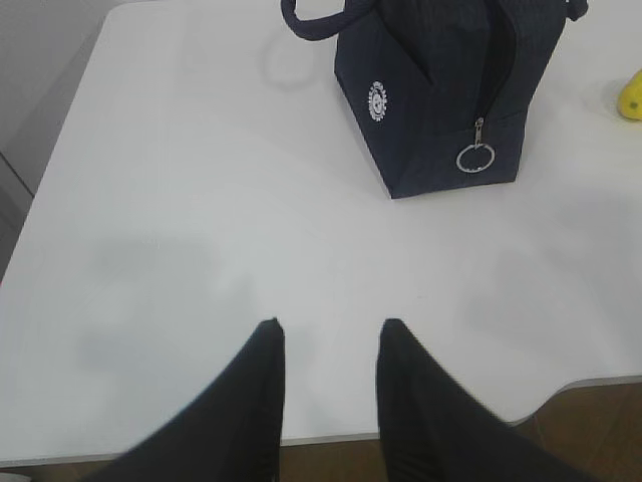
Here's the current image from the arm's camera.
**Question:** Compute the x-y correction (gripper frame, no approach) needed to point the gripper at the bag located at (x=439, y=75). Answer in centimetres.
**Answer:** To center the bag located at (x=439, y=75) on the tool axis, the gripper moves 8.0 cm to the right and 4.8 cm up.

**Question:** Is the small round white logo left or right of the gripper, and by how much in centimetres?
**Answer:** Roughly 4.5 cm to the right for the small round white logo.

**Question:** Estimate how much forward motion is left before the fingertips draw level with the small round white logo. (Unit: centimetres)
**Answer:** About 34.9 cm, forward only.

